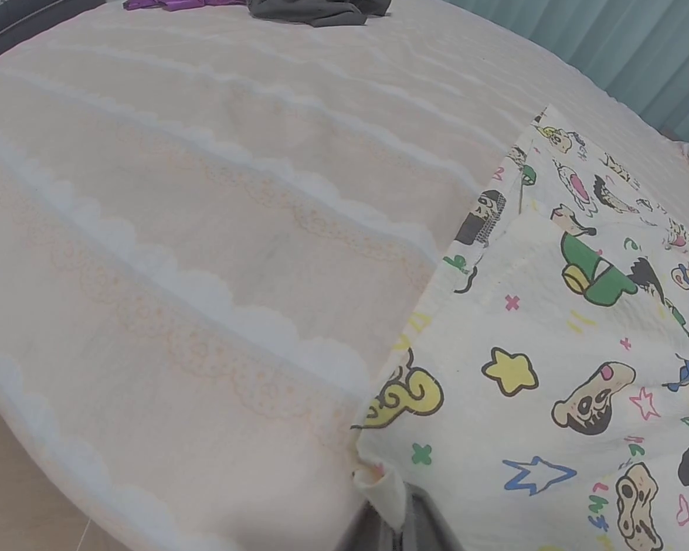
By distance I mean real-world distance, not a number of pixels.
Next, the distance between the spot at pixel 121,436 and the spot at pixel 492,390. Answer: 5.2 inches
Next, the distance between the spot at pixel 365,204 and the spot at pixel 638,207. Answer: 12.2 inches
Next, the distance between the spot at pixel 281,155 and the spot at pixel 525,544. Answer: 8.3 inches
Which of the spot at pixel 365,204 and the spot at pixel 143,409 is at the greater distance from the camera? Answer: The spot at pixel 365,204
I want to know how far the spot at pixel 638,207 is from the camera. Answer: 9.2 inches
